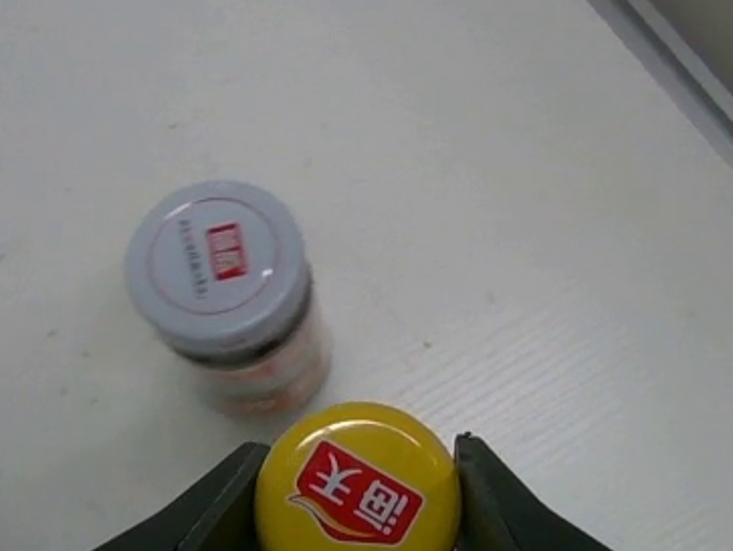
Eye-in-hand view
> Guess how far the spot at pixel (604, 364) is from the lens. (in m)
0.349m
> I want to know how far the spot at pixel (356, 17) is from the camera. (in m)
0.448m
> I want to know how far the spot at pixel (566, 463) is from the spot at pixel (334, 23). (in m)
0.266m
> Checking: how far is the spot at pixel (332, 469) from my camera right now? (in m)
0.119m
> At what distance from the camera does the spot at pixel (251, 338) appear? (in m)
0.267m
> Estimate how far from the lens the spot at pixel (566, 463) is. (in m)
0.329m
